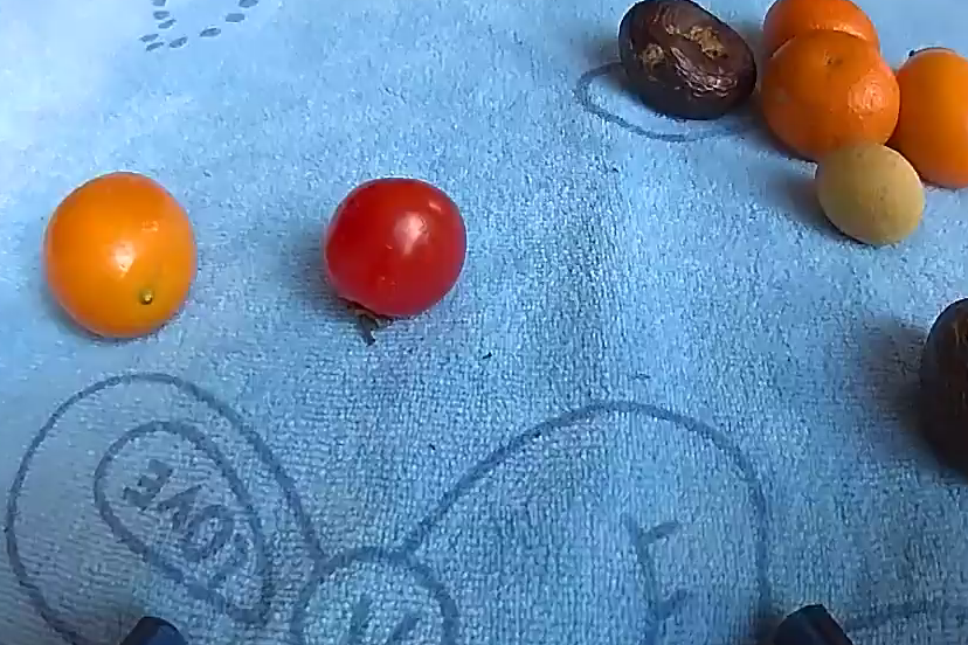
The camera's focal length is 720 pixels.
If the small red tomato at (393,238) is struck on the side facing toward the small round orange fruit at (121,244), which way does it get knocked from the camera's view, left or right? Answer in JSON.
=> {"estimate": "right"}
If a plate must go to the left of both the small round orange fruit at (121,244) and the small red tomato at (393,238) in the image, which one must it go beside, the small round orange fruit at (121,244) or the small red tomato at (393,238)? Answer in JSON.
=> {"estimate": "the small round orange fruit"}
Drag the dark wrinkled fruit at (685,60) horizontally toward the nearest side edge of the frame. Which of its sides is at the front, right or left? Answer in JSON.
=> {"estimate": "right"}
